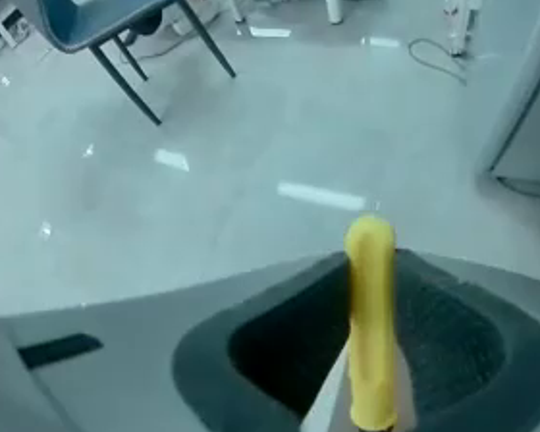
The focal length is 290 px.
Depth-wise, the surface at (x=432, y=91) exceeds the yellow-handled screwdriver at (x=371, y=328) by 66.0 centimetres.
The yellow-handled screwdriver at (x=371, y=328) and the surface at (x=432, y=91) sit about 92.6 centimetres from each other.
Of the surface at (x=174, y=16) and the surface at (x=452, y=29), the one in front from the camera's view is the surface at (x=452, y=29).
